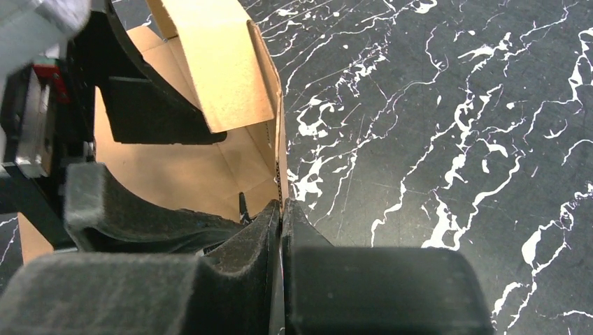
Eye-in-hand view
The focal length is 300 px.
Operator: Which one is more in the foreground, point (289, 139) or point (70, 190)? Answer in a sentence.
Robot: Checking point (289, 139) against point (70, 190), the one with less depth is point (70, 190).
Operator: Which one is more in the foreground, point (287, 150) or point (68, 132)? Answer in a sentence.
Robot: Checking point (287, 150) against point (68, 132), the one with less depth is point (68, 132).
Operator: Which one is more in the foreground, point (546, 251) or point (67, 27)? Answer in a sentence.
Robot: Checking point (546, 251) against point (67, 27), the one with less depth is point (67, 27).
